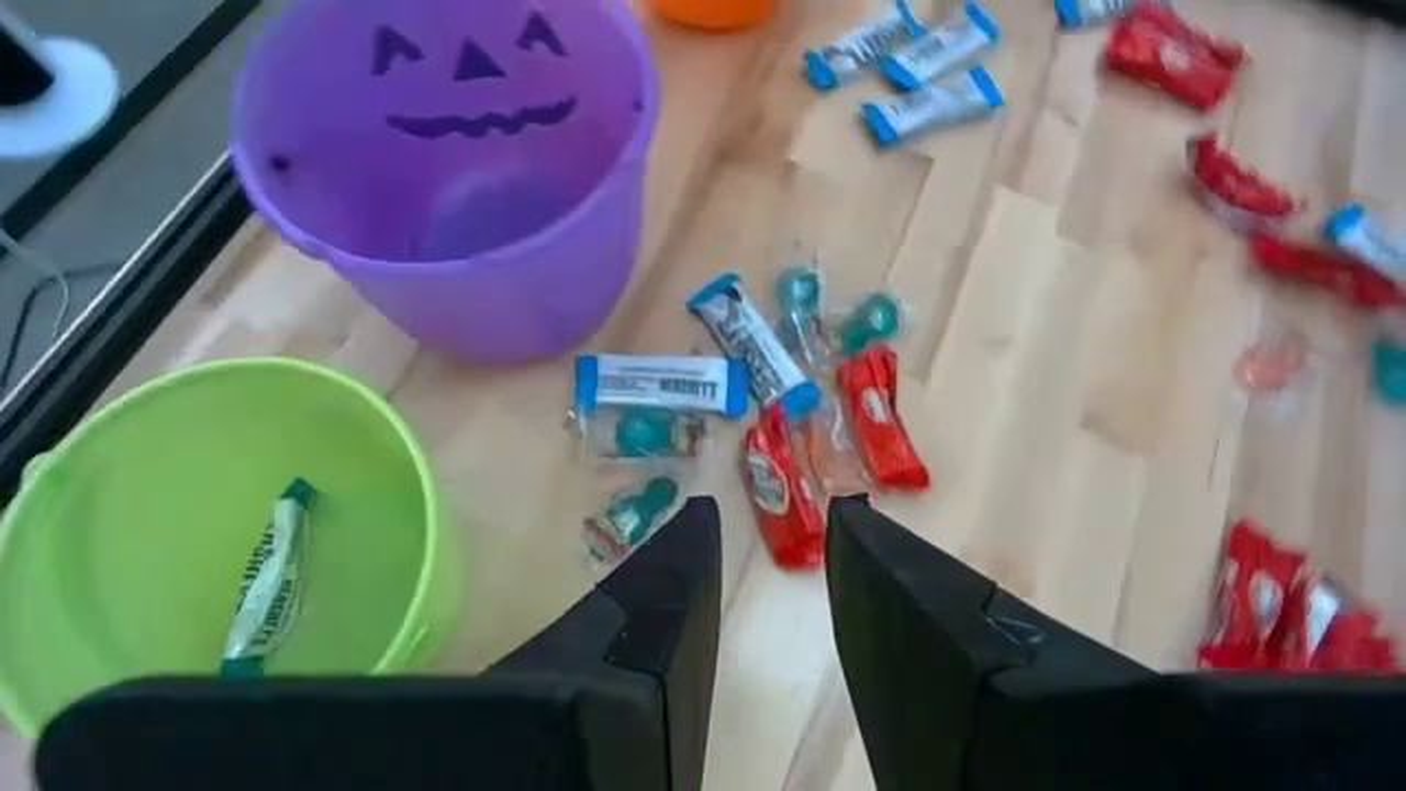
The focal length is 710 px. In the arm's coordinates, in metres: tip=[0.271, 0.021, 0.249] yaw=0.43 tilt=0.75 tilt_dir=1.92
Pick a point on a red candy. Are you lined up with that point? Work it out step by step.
Red candy: pixel (783, 502)
Going straight down, the gripper lands at: (695, 646)
Offset right in the picture ≈ 0.044 m
Offset up in the picture ≈ 0.069 m
Picture right, in the arm's axes = (cos(yaw), sin(yaw)) = (cos(0.43), sin(0.43)) = (0.909, 0.417)
Picture up, in the arm's axes = (-sin(yaw), cos(yaw)) = (-0.417, 0.909)
Move = offset right × picture right + offset up × picture up = 0.044 × (0.909, 0.417) + 0.069 × (-0.417, 0.909) = (0.011, 0.081) m
Target = tip + move = (0.271, 0.021) + (0.011, 0.081) = (0.282, 0.102) m
Distance to move = √(0.011² + 0.081²) = 0.082 m
Lined up (within 0.02 m)? 0.082 ≥ 0.02, so no
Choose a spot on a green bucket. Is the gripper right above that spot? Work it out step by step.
Green bucket: pixel (139, 513)
Going straight down, the gripper lands at: (695, 646)
Offset right in the picture ≈ -0.229 m
Offset up in the picture ≈ 0.046 m
Picture right, in the arm's axes = (cos(yaw), sin(yaw)) = (cos(0.43), sin(0.43)) = (0.909, 0.417)
Picture up, in the arm's axes = (-sin(yaw), cos(yaw)) = (-0.417, 0.909)
Move = offset right × picture right + offset up × picture up = -0.229 × (0.909, 0.417) + 0.046 × (-0.417, 0.909) = (-0.227, -0.054) m
Target = tip + move = (0.271, 0.021) + (-0.227, -0.054) = (0.044, -0.033) m
Distance to move = √((-0.227)² + (-0.054)²) = 0.233 m
Lined up (within 0.02 m)? 0.233 ≥ 0.02, so no
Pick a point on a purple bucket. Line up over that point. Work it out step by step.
Purple bucket: pixel (447, 117)
Going straight down, the gripper lands at: (695, 646)
Offset right in the picture ≈ -0.142 m
Offset up in the picture ≈ 0.278 m
Picture right, in the arm's axes = (cos(yaw), sin(yaw)) = (cos(0.43), sin(0.43)) = (0.909, 0.417)
Picture up, in the arm's axes = (-sin(yaw), cos(yaw)) = (-0.417, 0.909)
Move = offset right × picture right + offset up × picture up = -0.142 × (0.909, 0.417) + 0.278 × (-0.417, 0.909) = (-0.245, 0.193) m
Target = tip + move = (0.271, 0.021) + (-0.245, 0.193) = (0.026, 0.214) m
Distance to move = √((-0.245)² + 0.193²) = 0.312 m
Lined up before moving (within 0.02 m)? 0.312 ≥ 0.02, so no
